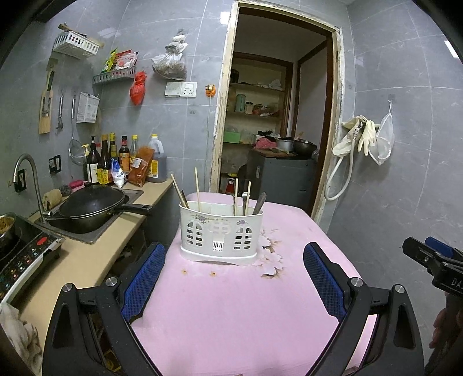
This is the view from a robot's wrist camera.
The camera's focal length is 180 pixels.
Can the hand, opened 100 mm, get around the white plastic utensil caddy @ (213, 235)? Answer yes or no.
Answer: no
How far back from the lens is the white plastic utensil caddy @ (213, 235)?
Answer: roughly 372 mm
